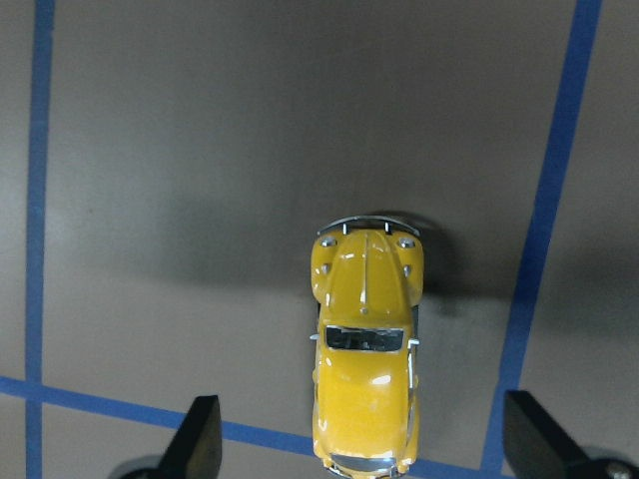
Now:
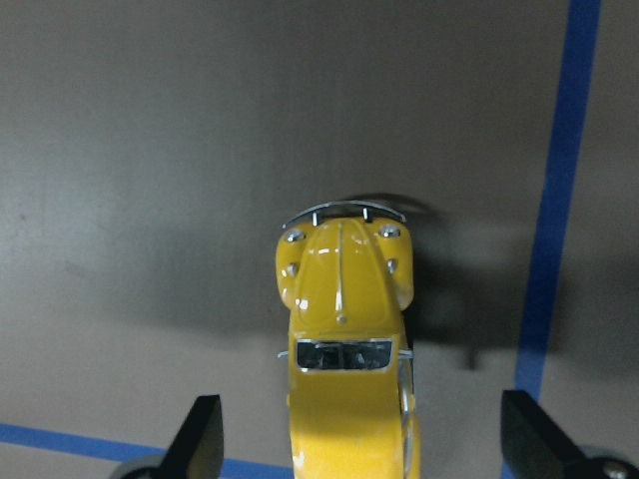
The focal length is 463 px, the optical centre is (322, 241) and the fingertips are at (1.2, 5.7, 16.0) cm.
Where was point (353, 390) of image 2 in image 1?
[371, 367]
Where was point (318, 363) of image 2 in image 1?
[342, 345]
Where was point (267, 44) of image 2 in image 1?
[313, 83]
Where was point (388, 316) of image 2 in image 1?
[402, 311]
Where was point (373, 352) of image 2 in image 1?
[389, 339]
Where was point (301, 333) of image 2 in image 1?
[329, 320]
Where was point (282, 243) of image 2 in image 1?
[317, 247]
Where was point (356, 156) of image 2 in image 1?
[382, 180]
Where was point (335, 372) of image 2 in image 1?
[357, 352]
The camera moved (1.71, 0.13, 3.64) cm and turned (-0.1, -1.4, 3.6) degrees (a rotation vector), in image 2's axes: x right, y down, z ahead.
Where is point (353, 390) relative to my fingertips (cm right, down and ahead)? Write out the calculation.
Same point in image 1: (371, 367)
Lens distortion: small
Without the rotation = (371, 367) rotated by (0.1, 1.4, -3.6) degrees = (390, 363)
Disparity in x = 390 − 353 = 37 px
Pixels from centre = 390 − 322 = 68 px
Depth = (focal length × move right − pixels from centre × move ahead) ÷ disparity = (463 × 1.71 − 68 × 3.64) ÷ 37 = (791.73 − 247.52) ÷ 37 = 544.21 ÷ 37 = 14.7 cm
Right of the camera = (x − centre x) × depth ÷ focal length = (353 − 322) × 14.7 ÷ 463 = 1.0 cm
Down from the camera = (y − centre y) × depth ÷ focal length = (390 − 241) × 14.7 ÷ 463 = 4.7 cm
Offset = (right, down, depth) − fingertips = (1.0, 4.7, 14.7) − (1.2, 5.7, 16.0) = (-0.2, -1.0, -1.3) cm
Between the fingers? maybe
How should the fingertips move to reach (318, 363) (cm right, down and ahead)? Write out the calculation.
Same point in image 1: (342, 345)
Lens distortion: small
Without the rotation = (342, 345) rotated by (0.1, 1.4, -3.6) degrees = (360, 342)
Disparity in x = 360 − 318 = 42 px
Pixels from centre = 360 − 322 = 38 px
Depth = (focal length × move right − pixels from centre × move ahead) ÷ disparity = (463 × 1.71 − 38 × 3.64) ÷ 42 = (791.73 − 138.32) ÷ 42 = 653.41 ÷ 42 = 15.6 cm
Right of the camera = (x − centre x) × depth ÷ focal length = (318 − 322) × 15.6 ÷ 463 = -0.1 cm
Down from the camera = (y − centre y) × depth ÷ focal length = (363 − 241) × 15.6 ÷ 463 = 4.1 cm
Offset = (right, down, depth) − fingertips = (-0.1, 4.1, 15.6) − (1.2, 5.7, 16.0) = (-1.3, -1.6, -0.4) cm
Between the fingers? maybe
